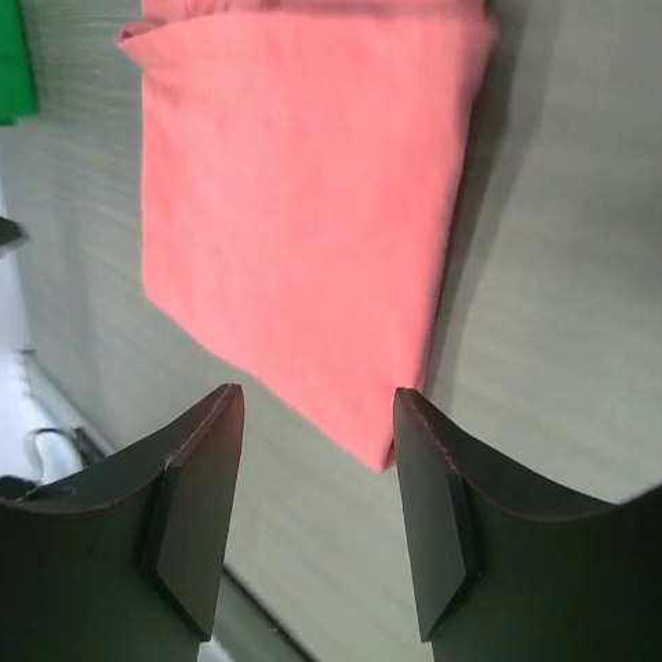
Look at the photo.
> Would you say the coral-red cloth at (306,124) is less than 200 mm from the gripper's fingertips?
yep
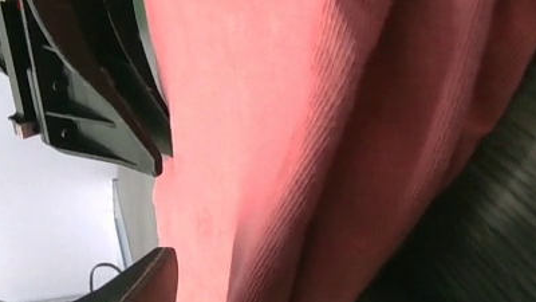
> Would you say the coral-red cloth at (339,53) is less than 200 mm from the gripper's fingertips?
yep
